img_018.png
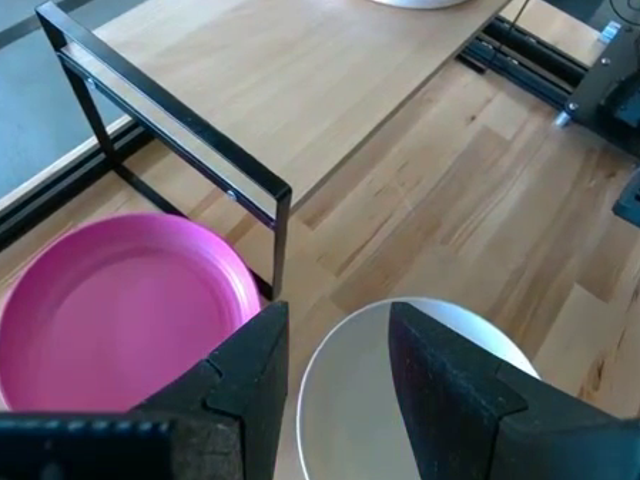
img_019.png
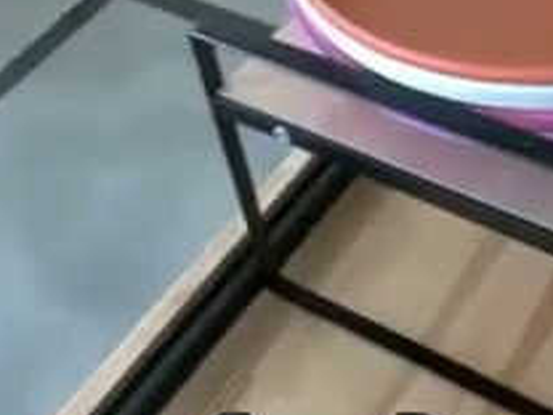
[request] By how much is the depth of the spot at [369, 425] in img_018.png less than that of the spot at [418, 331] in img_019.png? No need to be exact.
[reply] 79 millimeters
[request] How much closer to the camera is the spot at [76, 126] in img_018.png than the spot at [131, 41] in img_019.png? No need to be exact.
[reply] 595 millimeters
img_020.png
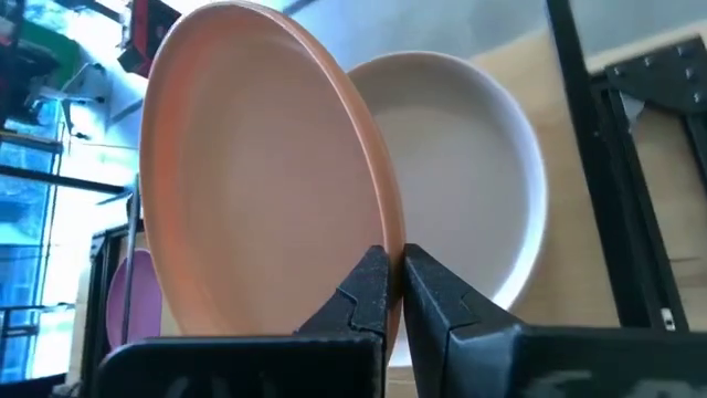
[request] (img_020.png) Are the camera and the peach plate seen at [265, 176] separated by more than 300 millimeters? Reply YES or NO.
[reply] NO
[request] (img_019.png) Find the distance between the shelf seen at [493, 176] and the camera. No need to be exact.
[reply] roughly 303 millimeters
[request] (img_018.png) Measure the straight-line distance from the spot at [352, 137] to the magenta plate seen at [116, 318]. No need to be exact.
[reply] roughly 237 millimeters
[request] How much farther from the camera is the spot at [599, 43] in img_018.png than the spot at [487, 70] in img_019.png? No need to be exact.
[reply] 365 millimeters
